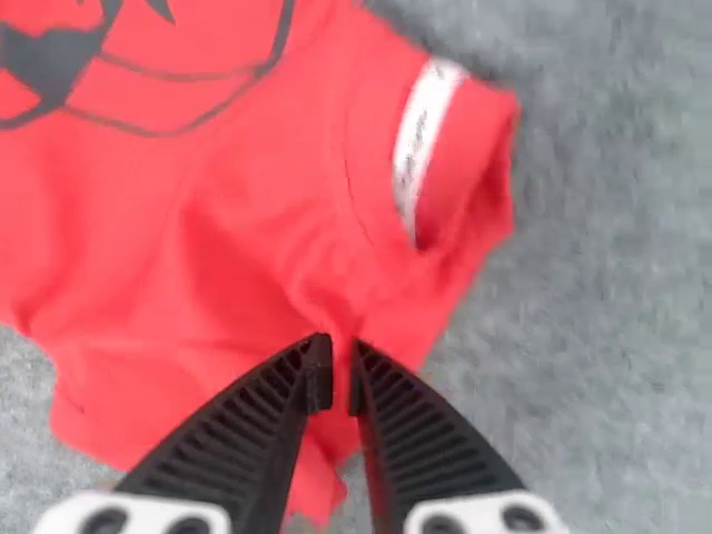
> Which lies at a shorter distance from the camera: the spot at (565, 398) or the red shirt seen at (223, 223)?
red shirt seen at (223, 223)
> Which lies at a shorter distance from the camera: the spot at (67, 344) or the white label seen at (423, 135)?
white label seen at (423, 135)
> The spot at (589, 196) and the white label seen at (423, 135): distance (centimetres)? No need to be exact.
8
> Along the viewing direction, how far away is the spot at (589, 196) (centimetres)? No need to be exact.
19
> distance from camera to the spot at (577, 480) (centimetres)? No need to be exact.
22
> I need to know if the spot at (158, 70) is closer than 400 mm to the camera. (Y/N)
Y.
